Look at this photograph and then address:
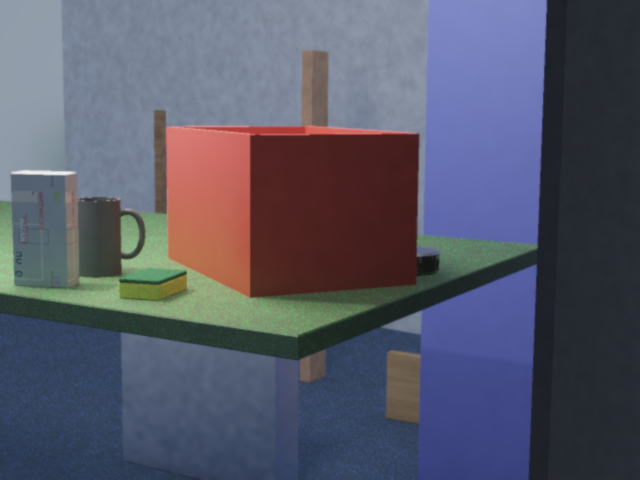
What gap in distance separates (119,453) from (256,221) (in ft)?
6.735

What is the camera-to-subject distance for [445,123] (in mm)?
2651

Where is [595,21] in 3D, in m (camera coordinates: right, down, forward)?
(0.280, -0.222, 1.040)

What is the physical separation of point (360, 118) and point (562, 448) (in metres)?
4.035

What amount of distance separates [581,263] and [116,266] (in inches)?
29.64

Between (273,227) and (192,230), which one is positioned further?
(192,230)

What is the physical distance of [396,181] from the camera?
145.8 centimetres

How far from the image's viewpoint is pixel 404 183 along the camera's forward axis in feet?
4.803

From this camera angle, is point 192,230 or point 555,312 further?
point 192,230

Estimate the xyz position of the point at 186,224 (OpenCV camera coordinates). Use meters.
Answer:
(-0.212, -0.025, 1.623)

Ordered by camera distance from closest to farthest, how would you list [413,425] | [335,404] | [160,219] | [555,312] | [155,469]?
[555,312] < [160,219] < [155,469] < [413,425] < [335,404]

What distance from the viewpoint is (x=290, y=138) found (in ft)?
4.526

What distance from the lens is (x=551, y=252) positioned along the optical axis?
99.2 cm

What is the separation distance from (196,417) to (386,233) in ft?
5.497

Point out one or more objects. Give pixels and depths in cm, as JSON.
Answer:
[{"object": "sponge", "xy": [152, 284], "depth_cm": 135.4}]

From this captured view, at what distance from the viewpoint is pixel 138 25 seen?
236.31 inches

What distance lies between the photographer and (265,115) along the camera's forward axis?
5416 mm

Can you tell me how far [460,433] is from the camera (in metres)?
2.729
